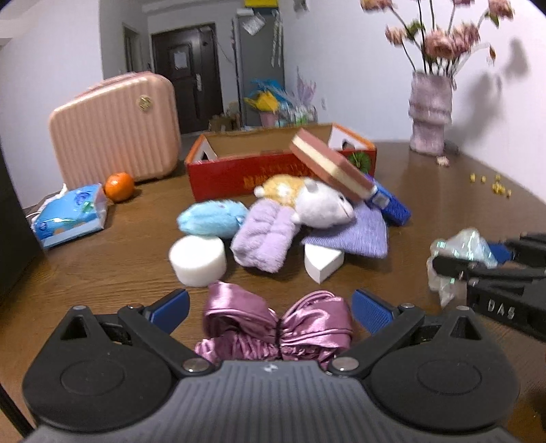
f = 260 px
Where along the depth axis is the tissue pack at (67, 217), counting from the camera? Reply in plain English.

Approximately 323 mm.

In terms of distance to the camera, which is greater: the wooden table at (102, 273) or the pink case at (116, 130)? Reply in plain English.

The pink case is more distant.

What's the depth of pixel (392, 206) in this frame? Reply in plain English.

Maybe 308 mm.

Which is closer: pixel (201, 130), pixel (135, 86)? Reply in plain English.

That would be pixel (135, 86).

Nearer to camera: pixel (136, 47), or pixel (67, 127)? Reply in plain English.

Pixel (67, 127), it seems.

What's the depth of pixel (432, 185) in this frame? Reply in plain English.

Estimated at 436 mm.

